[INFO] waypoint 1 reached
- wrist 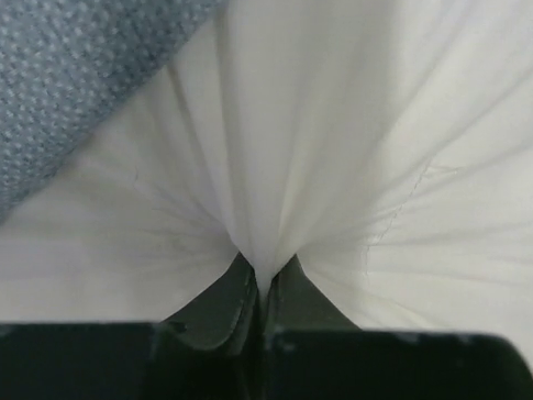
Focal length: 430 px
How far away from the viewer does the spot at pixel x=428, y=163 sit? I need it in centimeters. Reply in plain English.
I'd say 14.6 cm.
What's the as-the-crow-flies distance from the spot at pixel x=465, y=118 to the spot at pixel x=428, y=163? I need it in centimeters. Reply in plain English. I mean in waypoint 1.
approx 1.9 cm
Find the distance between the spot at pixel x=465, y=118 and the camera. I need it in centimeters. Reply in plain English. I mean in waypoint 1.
It's 14.1 cm away.
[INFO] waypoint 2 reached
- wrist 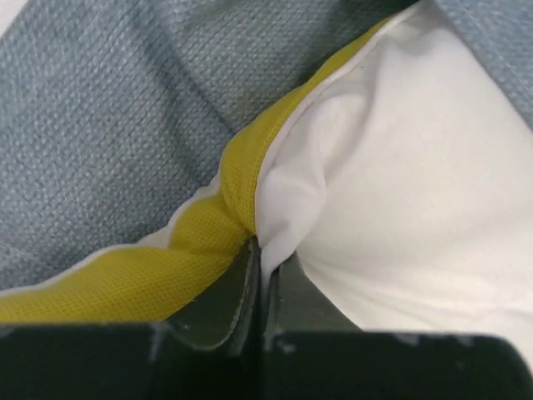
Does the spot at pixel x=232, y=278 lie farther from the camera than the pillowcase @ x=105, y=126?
no
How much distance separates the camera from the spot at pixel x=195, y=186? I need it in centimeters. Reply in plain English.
Maybe 18.2 cm.
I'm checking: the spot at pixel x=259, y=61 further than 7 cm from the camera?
yes
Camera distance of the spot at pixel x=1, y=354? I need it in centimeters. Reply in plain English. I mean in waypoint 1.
I'd say 3.4 cm.
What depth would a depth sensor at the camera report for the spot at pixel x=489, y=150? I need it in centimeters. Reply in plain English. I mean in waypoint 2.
About 14.9 cm.
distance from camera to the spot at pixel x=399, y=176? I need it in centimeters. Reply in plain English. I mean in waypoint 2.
Looks like 14.3 cm.
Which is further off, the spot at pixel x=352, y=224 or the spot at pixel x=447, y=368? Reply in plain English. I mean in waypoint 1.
Probably the spot at pixel x=352, y=224.
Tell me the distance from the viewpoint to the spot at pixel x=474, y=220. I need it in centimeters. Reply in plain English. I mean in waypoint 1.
Depth: 15.6 cm.
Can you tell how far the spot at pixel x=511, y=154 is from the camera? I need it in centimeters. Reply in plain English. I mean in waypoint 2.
It's roughly 15.1 cm from the lens.
